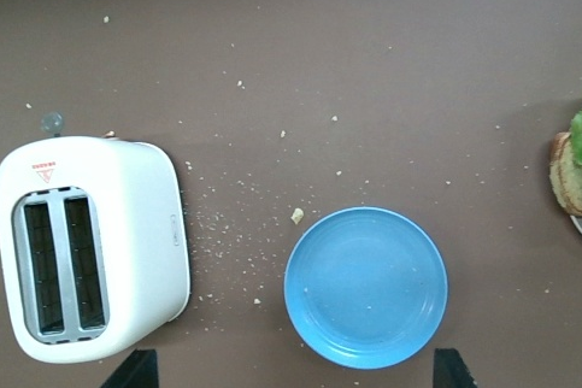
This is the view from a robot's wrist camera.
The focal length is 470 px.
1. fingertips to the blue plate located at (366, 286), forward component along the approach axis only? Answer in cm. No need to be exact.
41 cm
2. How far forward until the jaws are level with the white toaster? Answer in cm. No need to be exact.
30 cm
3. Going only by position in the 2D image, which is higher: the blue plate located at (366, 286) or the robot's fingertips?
the blue plate located at (366, 286)
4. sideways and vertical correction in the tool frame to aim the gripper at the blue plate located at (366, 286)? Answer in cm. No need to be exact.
right 6 cm; down 10 cm
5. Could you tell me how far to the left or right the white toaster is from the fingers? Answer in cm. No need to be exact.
left 22 cm
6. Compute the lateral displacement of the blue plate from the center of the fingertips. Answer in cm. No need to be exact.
right 6 cm
